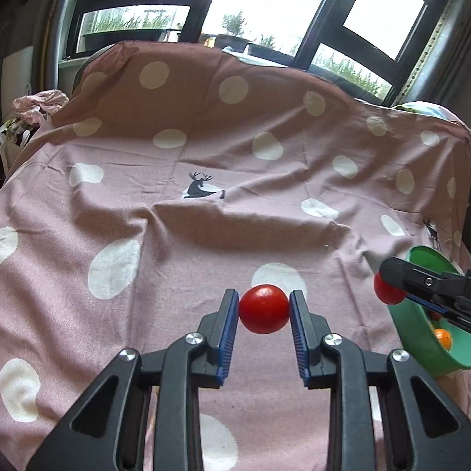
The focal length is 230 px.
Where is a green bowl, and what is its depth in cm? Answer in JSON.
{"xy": [413, 330], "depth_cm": 19.4}
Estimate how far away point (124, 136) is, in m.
0.336
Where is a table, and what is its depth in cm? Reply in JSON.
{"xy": [303, 129], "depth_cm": 45.8}
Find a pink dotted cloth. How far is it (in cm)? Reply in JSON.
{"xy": [192, 228], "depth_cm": 24.6}
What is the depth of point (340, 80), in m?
1.031
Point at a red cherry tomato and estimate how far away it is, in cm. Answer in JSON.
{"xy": [264, 309], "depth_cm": 10.9}
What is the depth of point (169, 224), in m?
0.236
